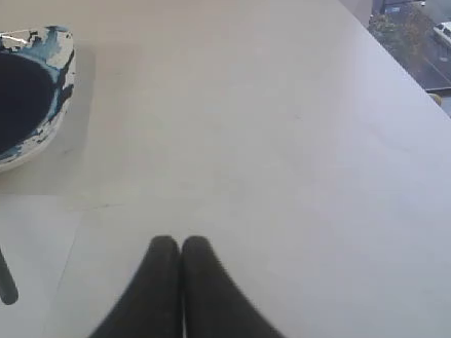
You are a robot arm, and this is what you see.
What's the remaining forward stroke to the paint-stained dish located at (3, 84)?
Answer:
Close to 14.3 in.
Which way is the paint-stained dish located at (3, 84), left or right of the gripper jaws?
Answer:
Going by the photo, left.
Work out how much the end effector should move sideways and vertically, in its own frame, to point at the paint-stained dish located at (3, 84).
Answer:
Move 6.0 in left and 1.7 in down.
